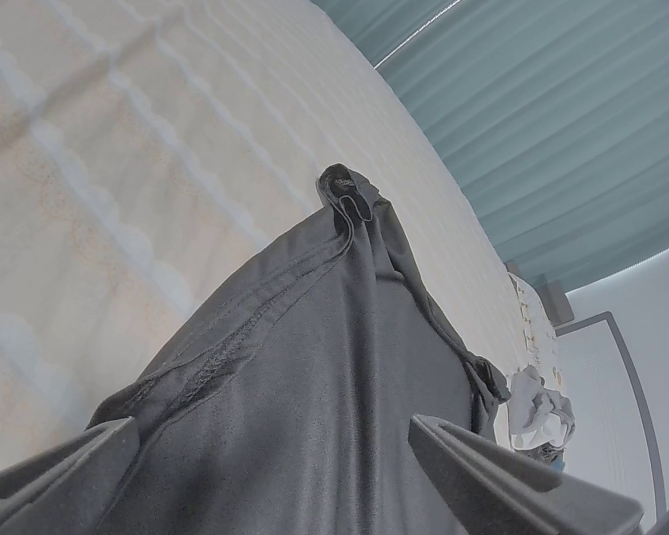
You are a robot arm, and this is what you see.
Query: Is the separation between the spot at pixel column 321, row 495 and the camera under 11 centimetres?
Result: Nope.
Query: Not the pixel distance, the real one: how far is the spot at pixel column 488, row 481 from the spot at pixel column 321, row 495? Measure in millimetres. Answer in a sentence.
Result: The distance separating the spot at pixel column 488, row 481 and the spot at pixel column 321, row 495 is roughly 139 millimetres.
